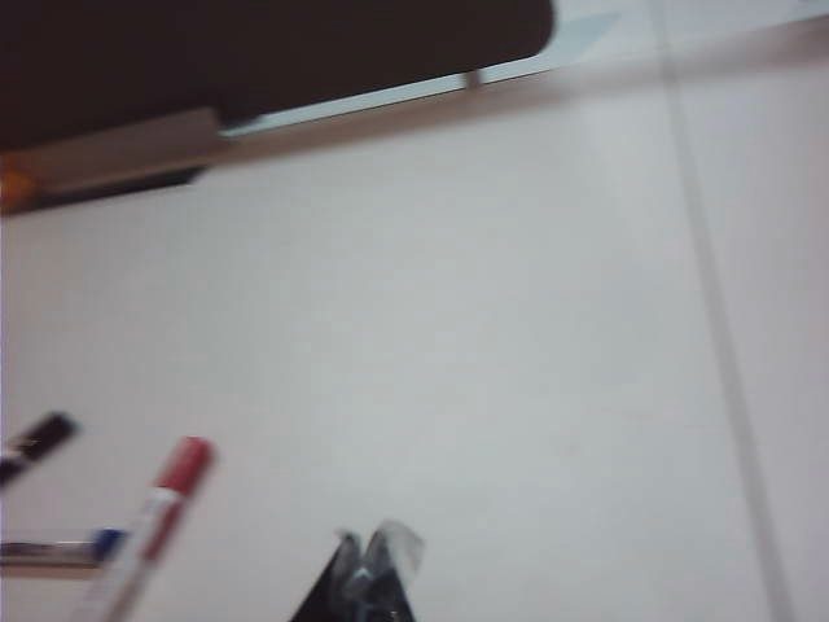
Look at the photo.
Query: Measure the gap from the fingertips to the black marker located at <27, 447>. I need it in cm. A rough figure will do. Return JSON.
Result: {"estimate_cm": 35}
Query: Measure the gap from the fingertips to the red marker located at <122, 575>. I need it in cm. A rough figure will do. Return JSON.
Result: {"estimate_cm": 23}
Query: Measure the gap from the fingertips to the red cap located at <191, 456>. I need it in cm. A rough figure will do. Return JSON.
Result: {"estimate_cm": 24}
